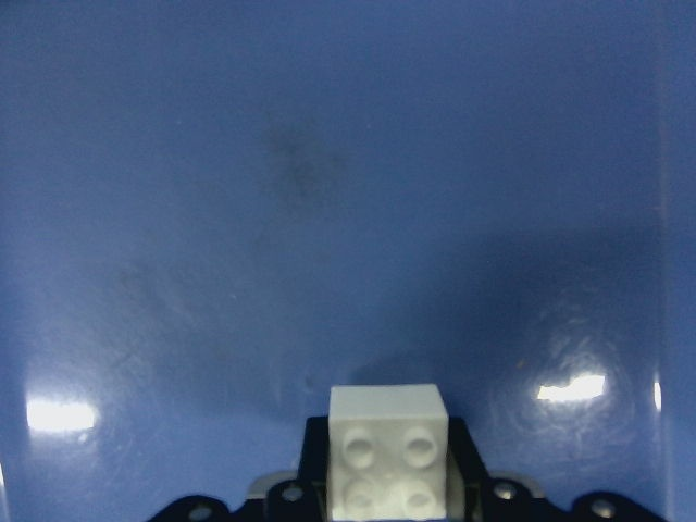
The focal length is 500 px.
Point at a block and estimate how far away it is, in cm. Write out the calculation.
Position in the image: (387, 430)
Opposite edges: (330, 452), (446, 452)
Size in the image = 446 - 330 = 116 px
Actual size ~ 3.2 cm
Depth = focal length * actual size / size in the image = 500 * 3.2 / 116 = 13.8 cm
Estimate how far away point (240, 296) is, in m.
0.159
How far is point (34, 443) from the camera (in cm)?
16.9
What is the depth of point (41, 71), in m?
0.154
